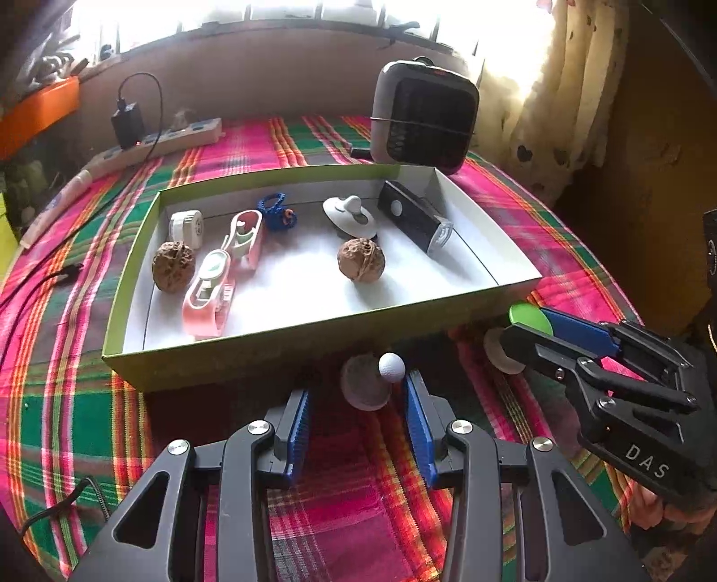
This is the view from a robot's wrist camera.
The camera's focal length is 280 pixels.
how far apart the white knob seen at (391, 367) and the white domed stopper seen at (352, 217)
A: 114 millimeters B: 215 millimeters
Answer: A: 114 millimeters
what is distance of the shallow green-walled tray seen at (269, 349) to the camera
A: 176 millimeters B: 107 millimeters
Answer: B: 107 millimeters
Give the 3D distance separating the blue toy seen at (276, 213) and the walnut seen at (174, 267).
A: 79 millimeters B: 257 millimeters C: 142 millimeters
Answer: A: 79 millimeters
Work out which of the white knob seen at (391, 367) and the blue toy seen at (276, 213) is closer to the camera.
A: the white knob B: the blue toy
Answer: A: the white knob
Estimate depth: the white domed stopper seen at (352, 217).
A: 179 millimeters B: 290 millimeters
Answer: A: 179 millimeters
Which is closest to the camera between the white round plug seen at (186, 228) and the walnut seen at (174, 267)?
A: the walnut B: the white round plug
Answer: A: the walnut
